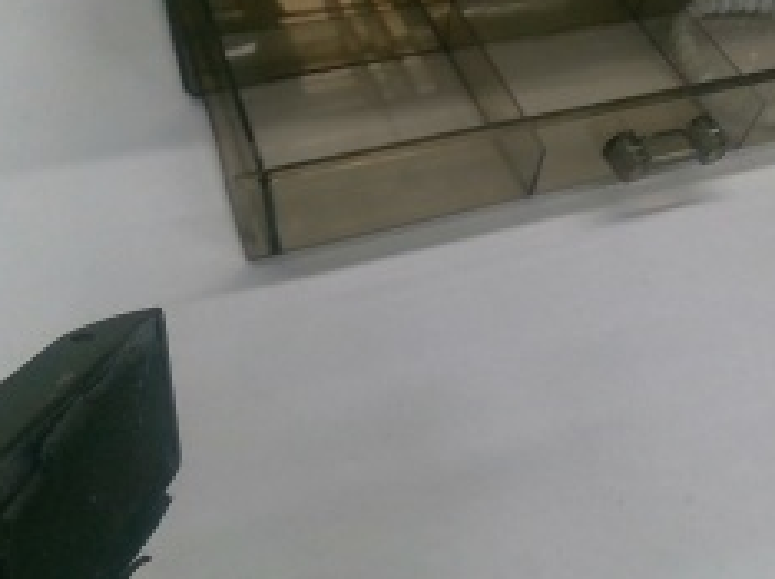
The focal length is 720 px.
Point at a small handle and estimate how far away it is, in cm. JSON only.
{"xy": [640, 153], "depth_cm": 19.0}
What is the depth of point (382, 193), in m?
0.18
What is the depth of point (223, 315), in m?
0.17
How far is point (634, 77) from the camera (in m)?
0.23
